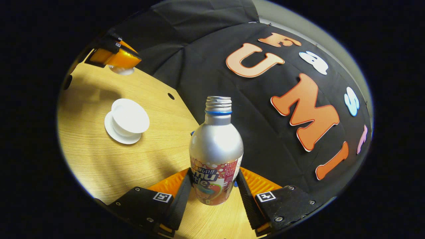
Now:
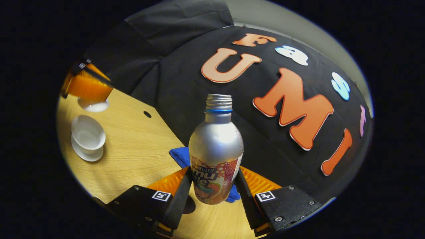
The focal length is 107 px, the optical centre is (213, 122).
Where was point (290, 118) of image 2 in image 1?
[300, 120]
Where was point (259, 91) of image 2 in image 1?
[278, 91]
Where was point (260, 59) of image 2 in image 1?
[283, 61]
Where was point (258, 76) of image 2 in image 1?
[279, 77]
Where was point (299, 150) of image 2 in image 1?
[301, 150]
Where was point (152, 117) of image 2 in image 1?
[175, 99]
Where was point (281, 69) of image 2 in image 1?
[301, 75]
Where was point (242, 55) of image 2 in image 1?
[267, 54]
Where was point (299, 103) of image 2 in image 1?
[311, 108]
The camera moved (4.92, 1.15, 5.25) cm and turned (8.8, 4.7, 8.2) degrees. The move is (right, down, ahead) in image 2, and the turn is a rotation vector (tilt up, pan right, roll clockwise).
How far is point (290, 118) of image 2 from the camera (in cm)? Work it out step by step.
In image 1: (300, 120)
Lens distortion: too large to triangulate
Depth ≈ 34.0 cm
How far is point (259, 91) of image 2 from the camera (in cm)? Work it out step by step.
In image 1: (278, 91)
Lens distortion: too large to triangulate
Depth ≈ 40.5 cm
